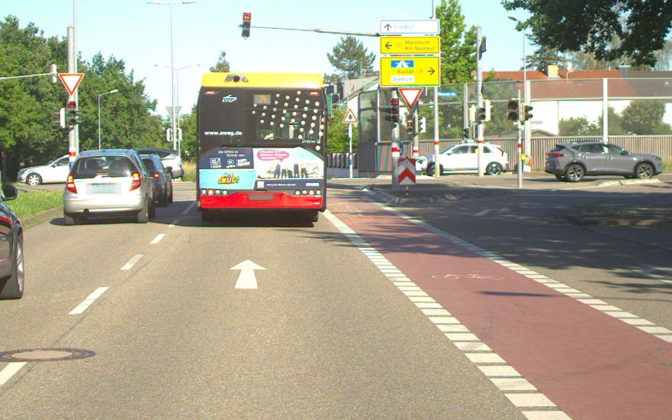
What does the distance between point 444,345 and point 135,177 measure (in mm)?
22085

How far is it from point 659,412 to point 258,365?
10.3 ft

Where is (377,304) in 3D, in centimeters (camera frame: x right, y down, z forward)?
(42, 96, 1685)

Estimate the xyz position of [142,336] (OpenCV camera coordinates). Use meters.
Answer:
(-1.59, 1.03, 13.59)

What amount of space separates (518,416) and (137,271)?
1186 cm

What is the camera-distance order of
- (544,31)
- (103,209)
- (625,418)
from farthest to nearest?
(544,31)
(103,209)
(625,418)

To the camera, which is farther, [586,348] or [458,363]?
[586,348]

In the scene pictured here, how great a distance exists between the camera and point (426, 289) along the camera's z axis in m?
18.8

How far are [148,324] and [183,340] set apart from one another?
1.25 m

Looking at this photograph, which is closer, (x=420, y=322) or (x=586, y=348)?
(x=586, y=348)

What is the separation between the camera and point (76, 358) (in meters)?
12.1

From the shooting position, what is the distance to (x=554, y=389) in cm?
1091

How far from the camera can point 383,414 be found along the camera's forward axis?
32.2 feet

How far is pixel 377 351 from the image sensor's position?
12.9m

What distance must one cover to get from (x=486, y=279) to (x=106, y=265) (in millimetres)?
5294

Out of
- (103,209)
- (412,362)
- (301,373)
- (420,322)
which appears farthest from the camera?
(103,209)

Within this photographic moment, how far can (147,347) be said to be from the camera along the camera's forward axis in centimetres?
1282

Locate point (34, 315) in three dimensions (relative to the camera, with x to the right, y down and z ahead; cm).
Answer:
(-282, 98, 1546)

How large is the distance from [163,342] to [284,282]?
20.8 feet

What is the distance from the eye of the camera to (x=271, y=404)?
10116 mm

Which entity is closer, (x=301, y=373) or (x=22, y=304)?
(x=301, y=373)

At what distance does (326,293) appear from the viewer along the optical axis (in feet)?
59.1

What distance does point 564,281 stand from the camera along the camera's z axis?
2038 cm
